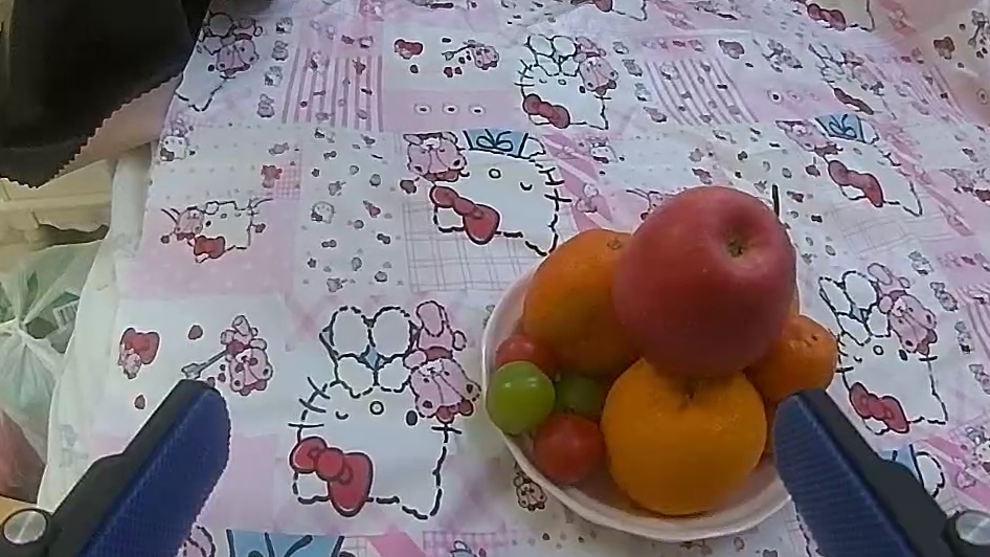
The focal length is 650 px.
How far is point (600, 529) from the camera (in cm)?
28.0
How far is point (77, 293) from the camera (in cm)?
61.0
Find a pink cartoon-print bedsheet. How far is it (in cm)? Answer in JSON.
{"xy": [600, 79], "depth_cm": 59.2}
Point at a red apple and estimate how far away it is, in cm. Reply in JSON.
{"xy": [704, 283], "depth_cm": 24.3}
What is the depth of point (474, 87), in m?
0.558
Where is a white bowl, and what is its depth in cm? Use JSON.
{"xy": [661, 518], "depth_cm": 27.2}
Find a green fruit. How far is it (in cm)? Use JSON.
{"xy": [520, 396], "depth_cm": 28.7}
